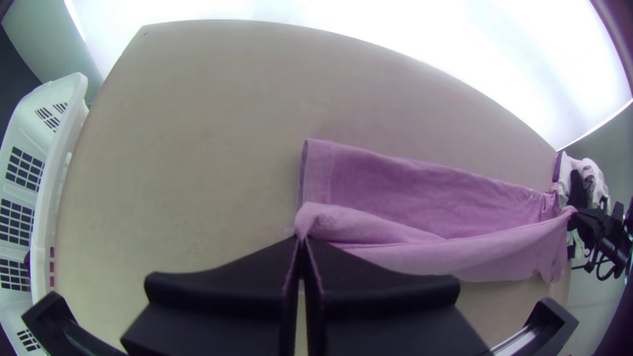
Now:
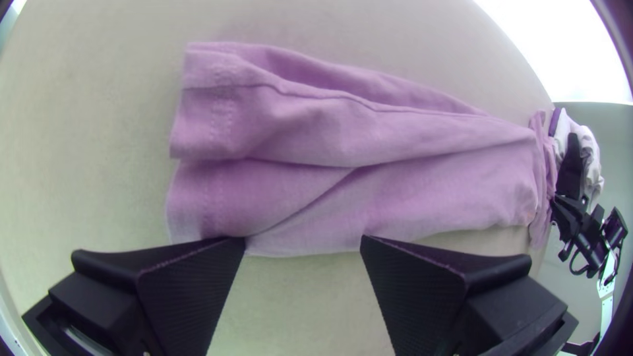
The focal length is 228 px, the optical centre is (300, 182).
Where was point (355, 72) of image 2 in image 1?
[388, 158]
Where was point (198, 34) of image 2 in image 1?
[298, 130]
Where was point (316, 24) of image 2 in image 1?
[364, 128]
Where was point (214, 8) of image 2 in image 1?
[306, 114]
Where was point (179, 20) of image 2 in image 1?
[284, 118]
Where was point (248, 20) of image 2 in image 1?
[326, 125]
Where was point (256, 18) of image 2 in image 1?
[331, 124]
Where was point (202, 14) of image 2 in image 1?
[299, 117]
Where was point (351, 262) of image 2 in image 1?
hidden
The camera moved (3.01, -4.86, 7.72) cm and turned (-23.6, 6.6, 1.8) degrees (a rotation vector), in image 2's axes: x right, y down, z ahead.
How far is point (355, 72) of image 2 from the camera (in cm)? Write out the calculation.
Match in image 1: (388, 158)
Lens distortion: too large to triangulate
Depth by eye ≈ 11.0 cm
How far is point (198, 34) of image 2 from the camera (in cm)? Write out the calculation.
Match in image 1: (298, 130)
Lens distortion: too large to triangulate
Depth by eye ≈ 9.9 cm
